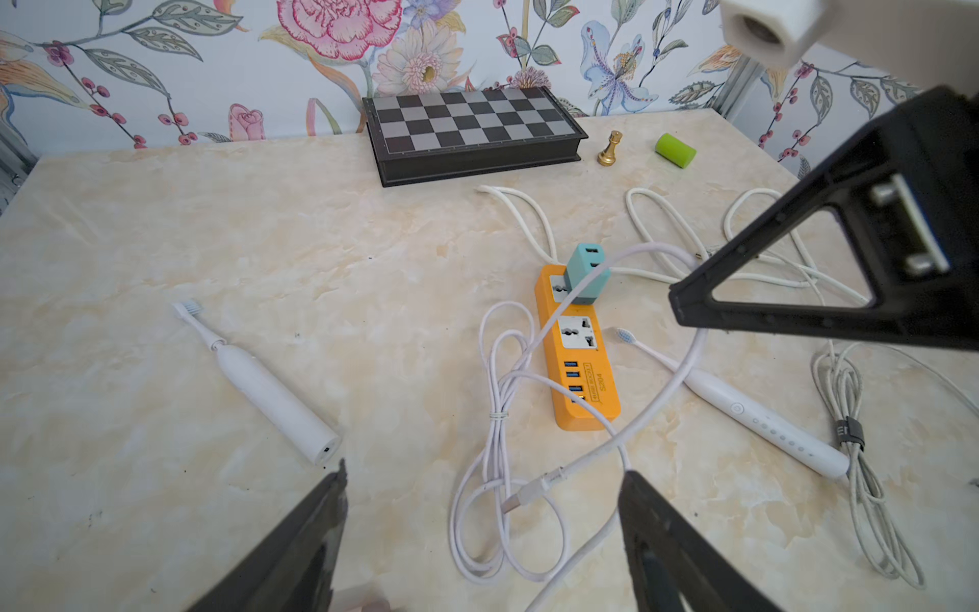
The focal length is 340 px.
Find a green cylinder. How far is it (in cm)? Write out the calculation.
Location: (674, 149)
Edge pixels: (658, 140), (691, 160)
Apparent size = sqrt((691 - 658)**2 + (160 - 140)**2) = 39 px
True size ~ 6.1 cm
Depth = focal length * true size / apparent size = 340 * 6.1 / 39 = 53.2 cm
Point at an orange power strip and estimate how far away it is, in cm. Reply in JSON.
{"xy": [579, 368], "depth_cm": 30.9}
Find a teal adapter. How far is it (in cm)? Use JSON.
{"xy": [589, 256], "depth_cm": 32.6}
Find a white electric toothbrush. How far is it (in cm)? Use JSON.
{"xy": [817, 455], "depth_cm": 29.3}
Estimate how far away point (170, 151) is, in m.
0.468
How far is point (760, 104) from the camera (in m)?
0.703
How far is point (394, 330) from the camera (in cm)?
34.6
